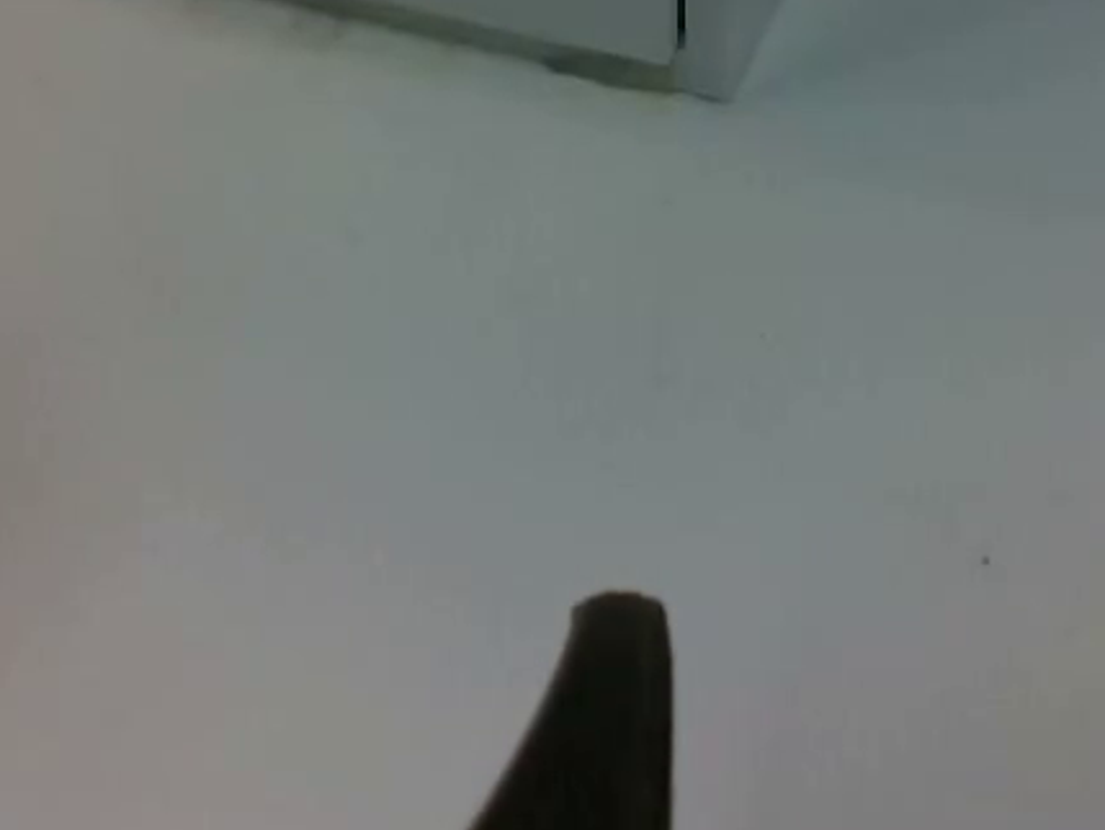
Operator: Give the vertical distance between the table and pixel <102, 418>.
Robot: It's 0.0 cm up.
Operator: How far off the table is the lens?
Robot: The camera is at 39.4 cm.
